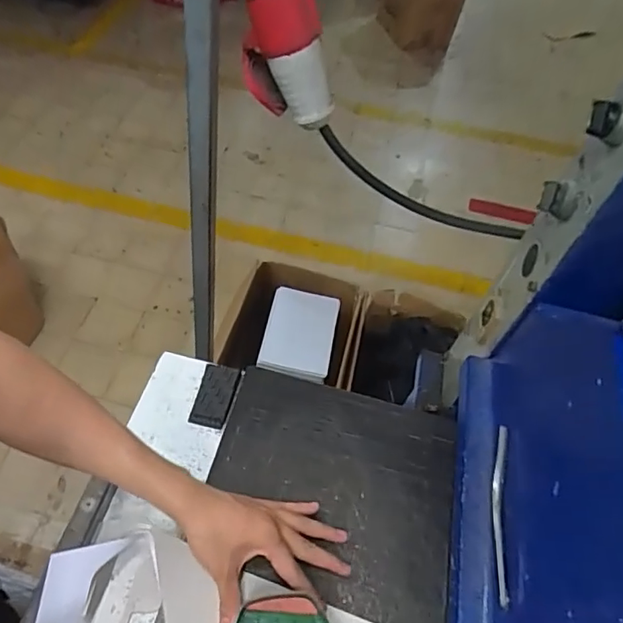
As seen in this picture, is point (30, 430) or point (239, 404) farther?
point (239, 404)

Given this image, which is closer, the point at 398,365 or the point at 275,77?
the point at 275,77

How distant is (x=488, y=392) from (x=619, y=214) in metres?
0.197

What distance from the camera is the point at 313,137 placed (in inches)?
94.19

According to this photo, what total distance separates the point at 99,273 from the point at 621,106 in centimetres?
193.5

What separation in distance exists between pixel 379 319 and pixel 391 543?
1225 millimetres

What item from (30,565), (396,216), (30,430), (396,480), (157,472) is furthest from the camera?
(396,216)

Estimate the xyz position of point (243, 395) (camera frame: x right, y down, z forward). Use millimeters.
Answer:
(-87, 106, 647)

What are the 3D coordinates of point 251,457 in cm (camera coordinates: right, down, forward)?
(-7.1, 16.9, 59.8)

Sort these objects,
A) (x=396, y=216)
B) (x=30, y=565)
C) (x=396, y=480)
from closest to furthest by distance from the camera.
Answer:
1. (x=396, y=480)
2. (x=30, y=565)
3. (x=396, y=216)

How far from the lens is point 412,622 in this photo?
514 millimetres

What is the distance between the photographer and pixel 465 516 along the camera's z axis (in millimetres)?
478

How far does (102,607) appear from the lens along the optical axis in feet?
1.639

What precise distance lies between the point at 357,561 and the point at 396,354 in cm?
116.3

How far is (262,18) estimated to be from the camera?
0.554 metres

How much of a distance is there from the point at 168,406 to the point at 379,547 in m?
0.295

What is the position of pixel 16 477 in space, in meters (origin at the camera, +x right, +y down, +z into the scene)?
(-0.885, 0.501, 1.468)

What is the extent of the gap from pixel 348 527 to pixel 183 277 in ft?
5.241

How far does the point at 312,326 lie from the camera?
1710 mm

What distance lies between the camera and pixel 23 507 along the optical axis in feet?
4.707

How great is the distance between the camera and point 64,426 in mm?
432

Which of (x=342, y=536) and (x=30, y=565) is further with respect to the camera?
(x=30, y=565)

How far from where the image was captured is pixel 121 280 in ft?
6.630
